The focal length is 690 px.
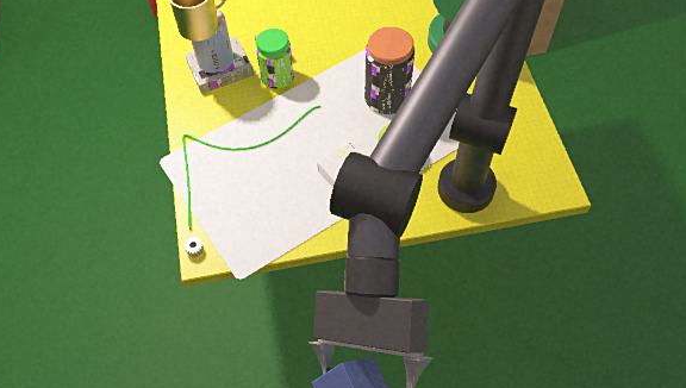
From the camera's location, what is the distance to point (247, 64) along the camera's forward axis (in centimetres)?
136.6

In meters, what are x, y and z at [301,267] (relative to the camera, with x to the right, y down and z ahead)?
(-0.118, 0.210, 1.965)

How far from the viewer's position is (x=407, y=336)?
71.1cm

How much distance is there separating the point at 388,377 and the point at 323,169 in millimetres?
788

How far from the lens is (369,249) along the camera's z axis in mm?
741

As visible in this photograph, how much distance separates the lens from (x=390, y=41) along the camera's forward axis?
1218mm

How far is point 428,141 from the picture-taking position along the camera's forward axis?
30.30 inches

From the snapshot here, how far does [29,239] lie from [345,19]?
1211 millimetres

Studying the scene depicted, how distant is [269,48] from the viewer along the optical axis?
4.196 feet

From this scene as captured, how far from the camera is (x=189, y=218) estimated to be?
47.46 inches

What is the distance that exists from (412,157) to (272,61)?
610 millimetres

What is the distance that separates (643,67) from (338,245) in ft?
5.310

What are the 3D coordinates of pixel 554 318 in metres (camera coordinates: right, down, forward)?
(0.571, 0.337, 1.877)

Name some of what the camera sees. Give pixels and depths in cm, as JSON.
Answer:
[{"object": "mug", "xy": [198, 17], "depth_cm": 120.6}, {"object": "jar", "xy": [388, 69], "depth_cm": 121.2}]

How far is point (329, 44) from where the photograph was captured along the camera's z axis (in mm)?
1426
